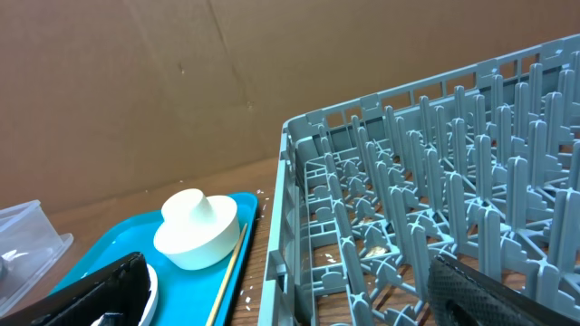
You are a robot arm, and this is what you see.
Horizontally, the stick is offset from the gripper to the left.
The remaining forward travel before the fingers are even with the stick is 25 cm.
